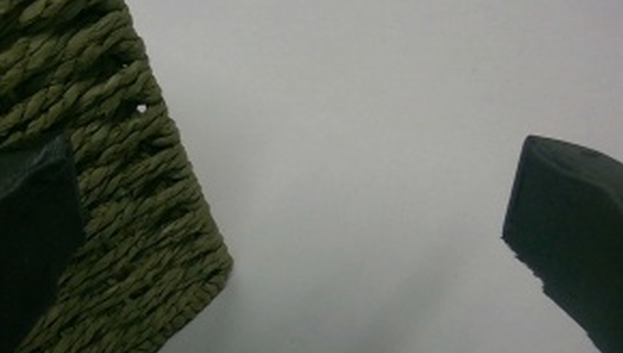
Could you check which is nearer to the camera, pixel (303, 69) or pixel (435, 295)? pixel (435, 295)
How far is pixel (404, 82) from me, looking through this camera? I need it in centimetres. 22.9
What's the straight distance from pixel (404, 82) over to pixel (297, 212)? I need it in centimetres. 9.1
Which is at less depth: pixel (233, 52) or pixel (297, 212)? pixel (297, 212)
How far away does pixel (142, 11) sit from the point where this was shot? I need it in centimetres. 32.6
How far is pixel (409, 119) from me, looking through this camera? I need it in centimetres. 21.0
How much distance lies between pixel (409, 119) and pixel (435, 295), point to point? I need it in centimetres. 8.6
